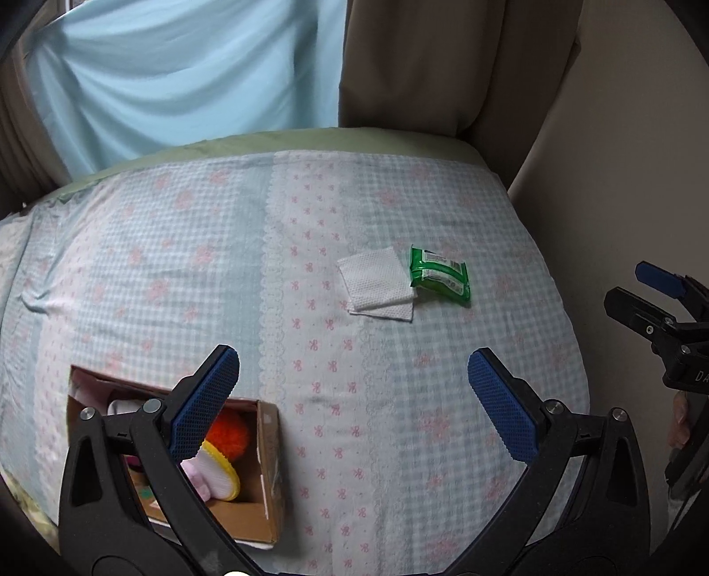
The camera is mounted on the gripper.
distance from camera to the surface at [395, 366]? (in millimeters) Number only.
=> 363
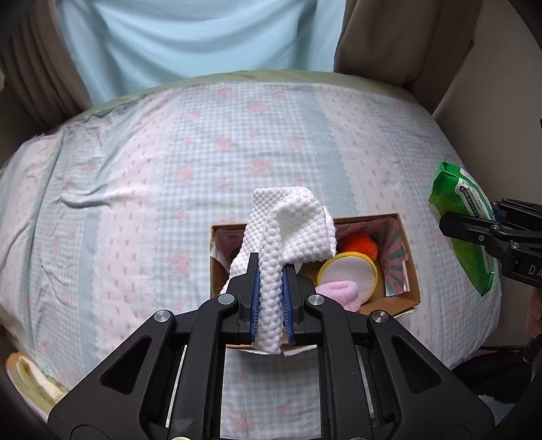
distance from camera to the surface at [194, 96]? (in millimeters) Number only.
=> 557
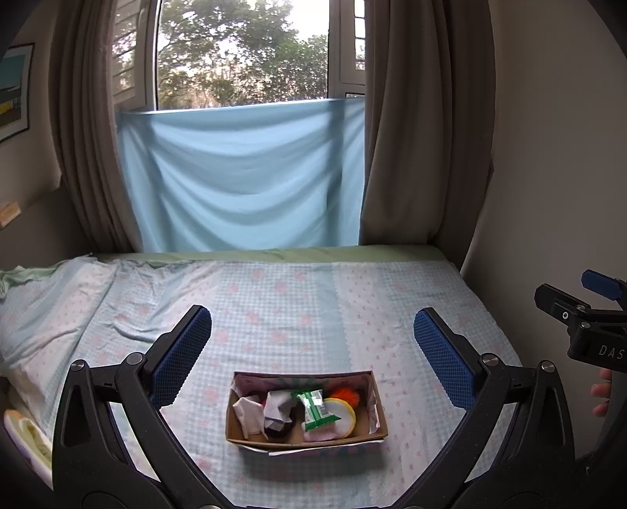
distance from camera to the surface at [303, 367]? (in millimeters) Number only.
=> 587
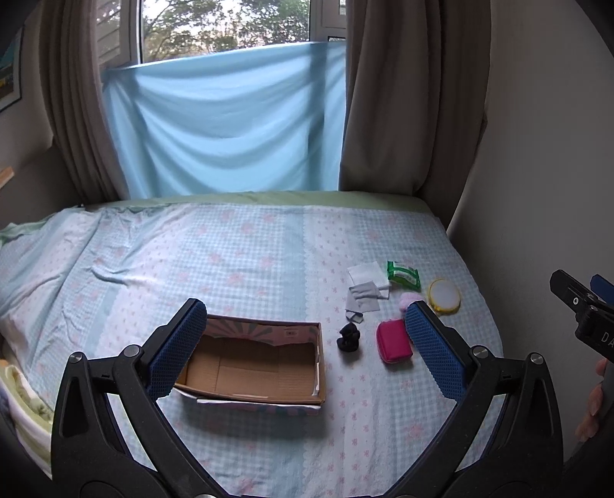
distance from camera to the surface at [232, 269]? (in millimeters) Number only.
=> 673
